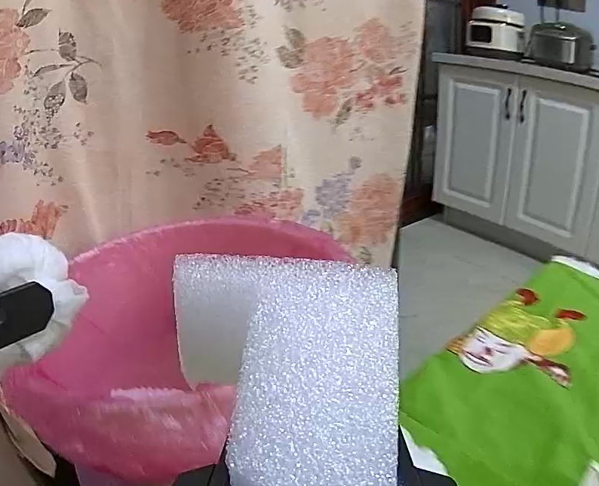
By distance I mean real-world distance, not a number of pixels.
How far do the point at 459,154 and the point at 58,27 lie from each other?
1804 millimetres

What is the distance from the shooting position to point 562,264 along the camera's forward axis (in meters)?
0.464

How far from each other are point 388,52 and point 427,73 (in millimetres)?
1588

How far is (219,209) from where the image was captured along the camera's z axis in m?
0.514

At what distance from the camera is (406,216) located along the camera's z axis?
7.055 ft

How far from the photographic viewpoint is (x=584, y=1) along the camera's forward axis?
5.460 ft

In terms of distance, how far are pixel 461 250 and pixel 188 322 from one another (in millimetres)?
1910

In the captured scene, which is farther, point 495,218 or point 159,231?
point 495,218

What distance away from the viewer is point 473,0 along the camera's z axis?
2008mm

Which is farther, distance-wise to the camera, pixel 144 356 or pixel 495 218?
pixel 495 218

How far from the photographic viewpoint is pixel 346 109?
61.0 cm

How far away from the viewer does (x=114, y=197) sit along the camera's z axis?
1.522 feet

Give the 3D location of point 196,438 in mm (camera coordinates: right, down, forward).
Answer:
(-48, 88, 196)

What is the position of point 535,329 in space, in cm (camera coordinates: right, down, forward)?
(20.4, 6.9, 36.2)

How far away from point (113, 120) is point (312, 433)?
43.0cm

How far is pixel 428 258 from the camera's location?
6.035 ft

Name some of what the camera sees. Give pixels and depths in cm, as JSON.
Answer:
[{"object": "green patterned tablecloth", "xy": [574, 414], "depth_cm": 26.8}, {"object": "wad", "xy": [1, 268], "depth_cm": 14.2}]
